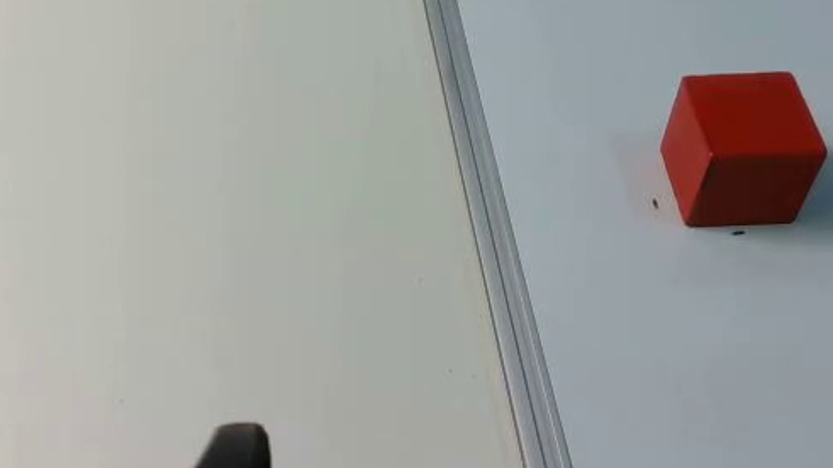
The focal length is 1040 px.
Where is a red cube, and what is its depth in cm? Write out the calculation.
Location: (742, 148)
Edge pixels: (662, 152), (825, 146)
Size in the image = √((825 − 662)² + (152 − 146)²) = 163 px
Real size ≈ 7.3 cm
Distance = focal length × real size / size in the image = 1040 × 7.3 / 163 = 46.6 cm
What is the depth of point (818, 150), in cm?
43.8
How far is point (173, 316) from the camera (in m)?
0.46
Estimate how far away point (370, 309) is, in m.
0.46
